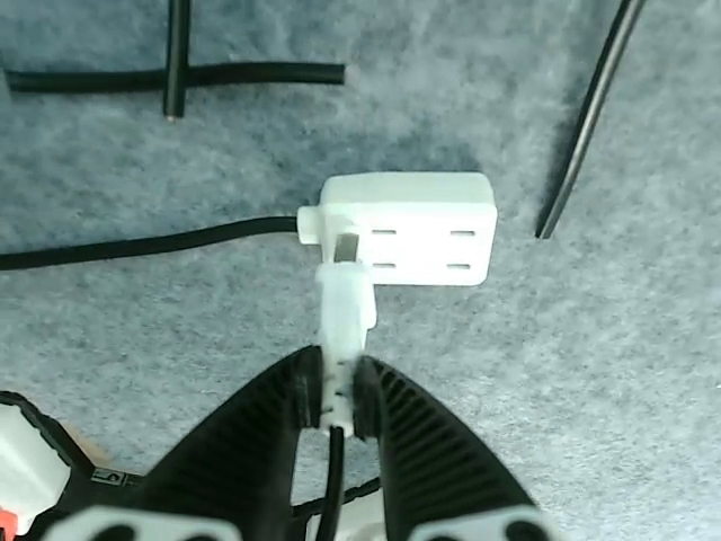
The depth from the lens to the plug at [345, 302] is 13.0 cm.
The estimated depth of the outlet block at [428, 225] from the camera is 14.0 cm.
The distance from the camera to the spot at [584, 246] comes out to 16.6 cm.
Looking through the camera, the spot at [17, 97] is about 13.4 cm away.
